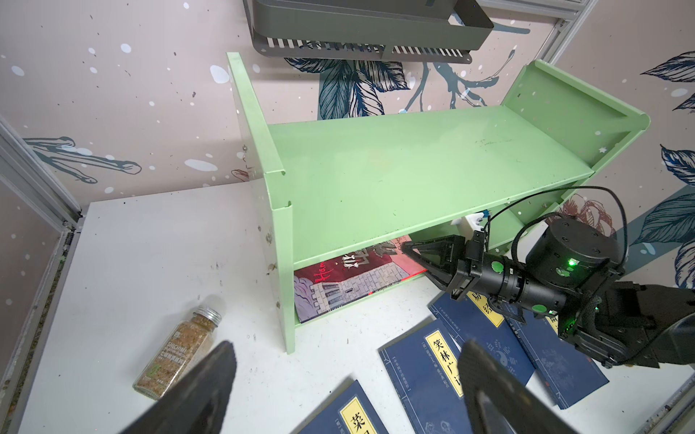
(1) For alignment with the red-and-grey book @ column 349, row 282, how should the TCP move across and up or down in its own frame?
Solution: right 0.4 in, down 6.2 in
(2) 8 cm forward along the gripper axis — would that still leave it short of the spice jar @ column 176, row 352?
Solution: yes
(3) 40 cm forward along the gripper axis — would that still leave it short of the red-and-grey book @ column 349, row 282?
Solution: no
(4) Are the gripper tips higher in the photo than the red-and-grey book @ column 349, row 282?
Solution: no
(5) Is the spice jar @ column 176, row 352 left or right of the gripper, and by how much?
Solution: left 9.2 in
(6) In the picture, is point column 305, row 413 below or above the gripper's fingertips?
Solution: below
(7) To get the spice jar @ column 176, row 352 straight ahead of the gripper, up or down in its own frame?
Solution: down
